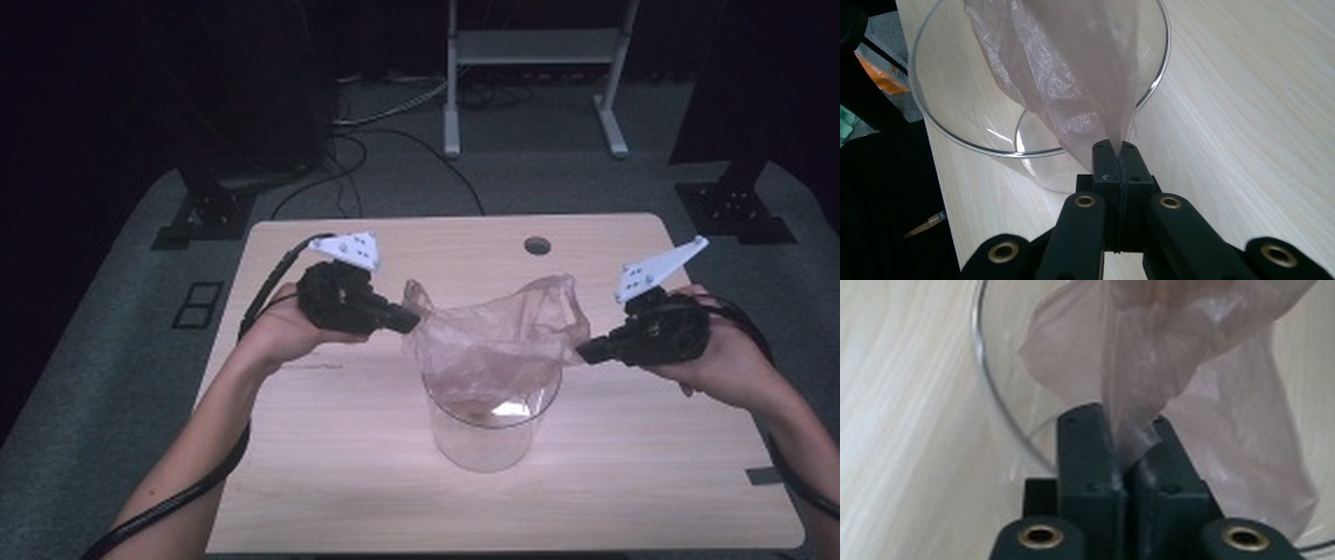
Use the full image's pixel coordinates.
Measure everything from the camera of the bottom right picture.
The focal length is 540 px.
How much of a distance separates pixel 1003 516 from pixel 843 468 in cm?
9.9

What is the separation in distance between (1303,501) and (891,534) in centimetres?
22.3

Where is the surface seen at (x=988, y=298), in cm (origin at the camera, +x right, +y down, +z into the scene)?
(-3.7, -4.5, 20.0)

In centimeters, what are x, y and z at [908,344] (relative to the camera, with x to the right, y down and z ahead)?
(-12.3, -5.3, 36.7)

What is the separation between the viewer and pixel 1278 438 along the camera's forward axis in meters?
0.154

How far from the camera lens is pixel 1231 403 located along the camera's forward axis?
0.483 feet

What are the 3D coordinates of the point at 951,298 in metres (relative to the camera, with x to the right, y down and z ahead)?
(-0.101, -0.089, 0.394)

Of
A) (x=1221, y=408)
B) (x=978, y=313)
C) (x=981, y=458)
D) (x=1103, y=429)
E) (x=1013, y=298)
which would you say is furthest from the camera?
(x=981, y=458)

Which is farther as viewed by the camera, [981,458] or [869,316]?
[869,316]

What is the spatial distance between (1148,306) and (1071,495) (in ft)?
0.138

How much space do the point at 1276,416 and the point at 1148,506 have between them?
0.083m

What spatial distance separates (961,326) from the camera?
0.381 metres

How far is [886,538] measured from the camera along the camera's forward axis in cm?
29.4

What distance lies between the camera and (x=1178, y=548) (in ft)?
0.272

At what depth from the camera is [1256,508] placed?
15.1 centimetres

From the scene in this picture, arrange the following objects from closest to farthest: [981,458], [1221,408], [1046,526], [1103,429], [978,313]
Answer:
[1046,526] < [1103,429] < [1221,408] < [978,313] < [981,458]

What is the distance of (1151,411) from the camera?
0.110 m

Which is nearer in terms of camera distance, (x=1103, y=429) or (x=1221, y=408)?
(x=1103, y=429)

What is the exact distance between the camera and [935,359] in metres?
0.363

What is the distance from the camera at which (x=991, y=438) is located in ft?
1.104

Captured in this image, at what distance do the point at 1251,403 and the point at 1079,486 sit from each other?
81 millimetres

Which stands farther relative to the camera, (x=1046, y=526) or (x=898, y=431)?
(x=898, y=431)

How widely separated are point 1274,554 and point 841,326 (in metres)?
0.364
